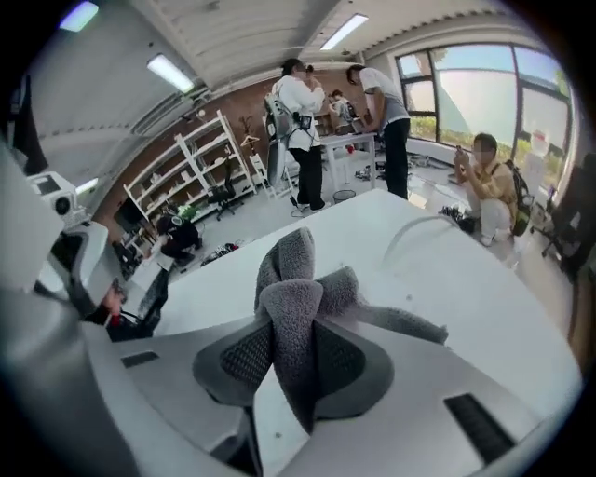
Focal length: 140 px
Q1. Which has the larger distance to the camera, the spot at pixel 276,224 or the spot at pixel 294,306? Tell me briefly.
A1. The spot at pixel 276,224 is the farther one.

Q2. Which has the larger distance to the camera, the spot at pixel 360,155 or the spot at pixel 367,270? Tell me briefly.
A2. The spot at pixel 360,155 is the farther one.

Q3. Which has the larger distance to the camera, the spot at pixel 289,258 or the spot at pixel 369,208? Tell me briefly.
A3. The spot at pixel 369,208 is the farther one.

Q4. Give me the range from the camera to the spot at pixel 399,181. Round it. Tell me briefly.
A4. Estimated at 104 cm.

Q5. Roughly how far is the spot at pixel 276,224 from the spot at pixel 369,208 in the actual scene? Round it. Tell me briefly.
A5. Roughly 167 cm in a straight line.

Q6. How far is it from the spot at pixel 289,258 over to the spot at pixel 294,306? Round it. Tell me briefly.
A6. 3 cm or so.

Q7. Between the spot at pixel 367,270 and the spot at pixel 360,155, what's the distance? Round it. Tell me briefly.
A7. Close to 168 cm.

